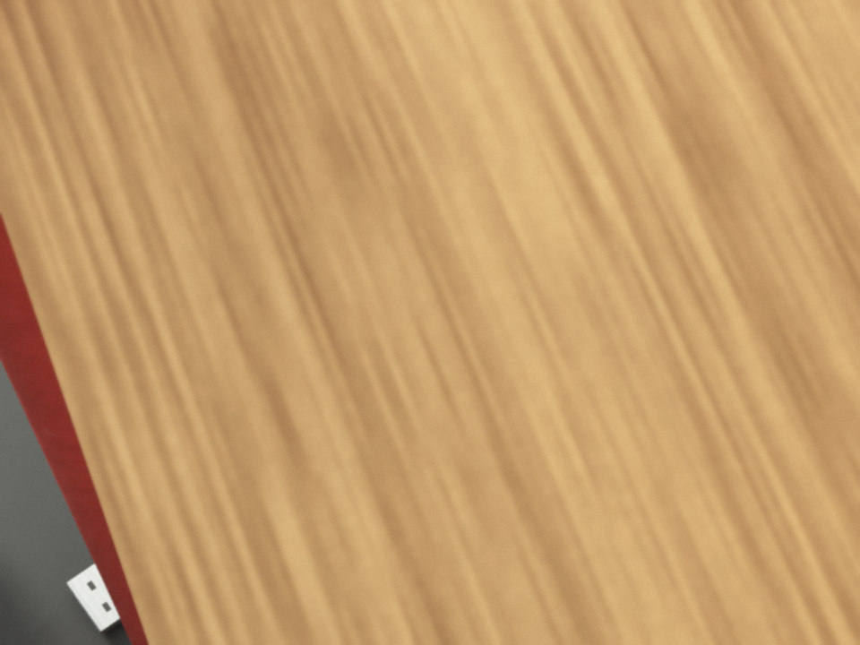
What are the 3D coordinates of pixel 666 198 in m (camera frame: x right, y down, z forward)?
(0.024, -0.012, 0.240)

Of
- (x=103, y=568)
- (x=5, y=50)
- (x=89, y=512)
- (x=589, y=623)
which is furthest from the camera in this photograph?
(x=103, y=568)

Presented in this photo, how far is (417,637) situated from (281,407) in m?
0.027

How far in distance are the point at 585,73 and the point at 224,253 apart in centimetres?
4.2

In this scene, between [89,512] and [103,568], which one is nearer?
[89,512]

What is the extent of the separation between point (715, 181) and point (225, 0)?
55mm

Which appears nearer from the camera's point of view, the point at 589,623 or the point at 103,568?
the point at 589,623

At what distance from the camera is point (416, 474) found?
0.749 ft

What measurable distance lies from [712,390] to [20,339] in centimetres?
12.2

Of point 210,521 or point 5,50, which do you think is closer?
point 210,521

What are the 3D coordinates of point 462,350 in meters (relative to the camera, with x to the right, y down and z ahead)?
(0.003, 0.003, 0.233)

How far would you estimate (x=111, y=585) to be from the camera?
1.400 ft

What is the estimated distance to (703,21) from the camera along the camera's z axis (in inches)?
9.76

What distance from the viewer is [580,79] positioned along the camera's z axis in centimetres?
24.5

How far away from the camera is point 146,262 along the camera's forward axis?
0.238 m

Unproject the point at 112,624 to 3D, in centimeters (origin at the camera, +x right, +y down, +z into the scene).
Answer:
(-7.1, 6.8, 53.2)

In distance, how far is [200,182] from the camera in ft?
0.792

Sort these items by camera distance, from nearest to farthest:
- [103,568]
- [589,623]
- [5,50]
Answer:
[589,623], [5,50], [103,568]

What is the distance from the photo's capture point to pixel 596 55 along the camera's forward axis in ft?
0.809

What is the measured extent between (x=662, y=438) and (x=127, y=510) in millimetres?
52

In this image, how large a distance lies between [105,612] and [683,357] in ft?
1.054

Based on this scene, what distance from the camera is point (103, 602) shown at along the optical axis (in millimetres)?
534

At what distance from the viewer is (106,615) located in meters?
0.532
